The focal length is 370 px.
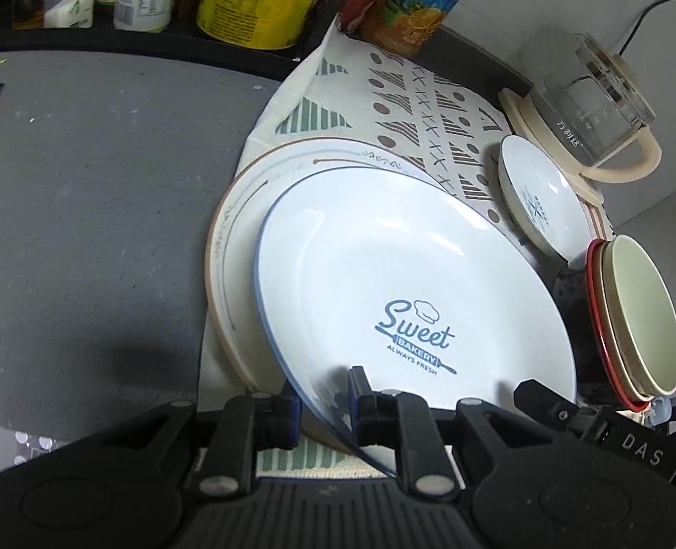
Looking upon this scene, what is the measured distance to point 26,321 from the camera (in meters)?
0.14

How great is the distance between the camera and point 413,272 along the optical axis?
8.55 inches

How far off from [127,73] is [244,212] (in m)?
0.18

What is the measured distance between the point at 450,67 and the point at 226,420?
51.0 centimetres

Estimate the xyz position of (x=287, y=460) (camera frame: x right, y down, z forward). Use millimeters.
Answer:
(-26, 96, 172)

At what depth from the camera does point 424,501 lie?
56mm

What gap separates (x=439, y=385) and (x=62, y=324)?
0.21 metres

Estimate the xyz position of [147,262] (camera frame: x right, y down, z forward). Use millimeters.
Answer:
(-107, -7, 189)

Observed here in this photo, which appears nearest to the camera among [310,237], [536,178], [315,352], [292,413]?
[292,413]

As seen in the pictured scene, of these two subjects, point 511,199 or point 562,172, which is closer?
point 511,199

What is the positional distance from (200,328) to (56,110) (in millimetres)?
203

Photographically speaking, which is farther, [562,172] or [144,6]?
[562,172]

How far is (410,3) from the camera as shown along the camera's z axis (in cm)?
32.5

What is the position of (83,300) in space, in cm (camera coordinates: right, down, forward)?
(-13.8, 1.3, 16.5)

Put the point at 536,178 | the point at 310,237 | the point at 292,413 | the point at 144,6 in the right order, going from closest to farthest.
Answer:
the point at 292,413 < the point at 310,237 < the point at 144,6 < the point at 536,178

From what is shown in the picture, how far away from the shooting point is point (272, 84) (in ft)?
0.94

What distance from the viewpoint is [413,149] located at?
0.32 metres

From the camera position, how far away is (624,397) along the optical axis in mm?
211

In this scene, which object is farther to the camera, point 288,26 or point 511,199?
point 511,199

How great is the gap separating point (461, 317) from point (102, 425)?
212 millimetres

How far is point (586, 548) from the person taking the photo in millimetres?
35

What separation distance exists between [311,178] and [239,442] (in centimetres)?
14.8

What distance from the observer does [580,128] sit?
0.38m
